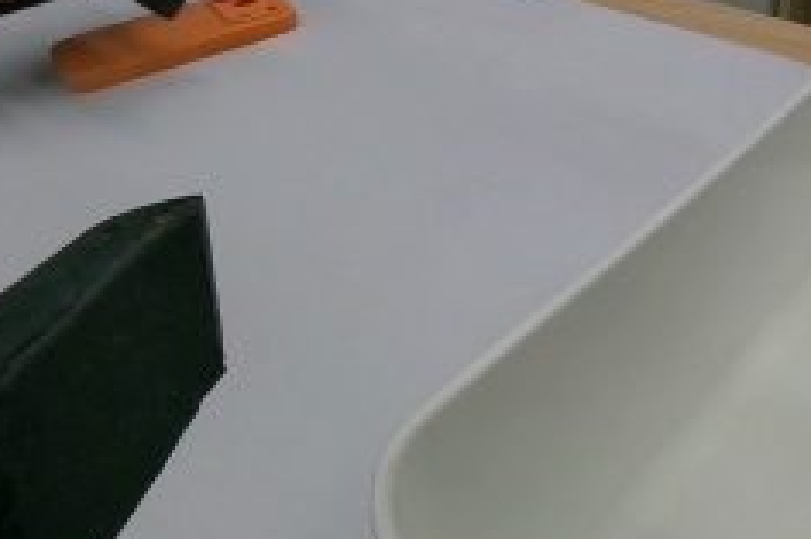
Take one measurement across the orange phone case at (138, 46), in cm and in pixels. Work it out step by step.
Real size ≈ 14.5 cm
Opposite edges: (60, 70), (283, 3)
Size in the image = √((283 - 60)² + (70 - 3)²) = 233 px
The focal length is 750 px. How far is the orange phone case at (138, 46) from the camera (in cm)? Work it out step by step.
Depth = focal length · real size / size in the image = 750 · 14.5 / 233 = 46.7 cm
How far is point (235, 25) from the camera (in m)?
0.496
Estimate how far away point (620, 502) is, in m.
0.203
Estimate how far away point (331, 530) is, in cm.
21.0
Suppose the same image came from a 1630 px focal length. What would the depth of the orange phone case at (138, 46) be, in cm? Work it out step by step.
Depth = focal length · real size / size in the image = 1630 · 14.5 / 233 = 101.4 cm
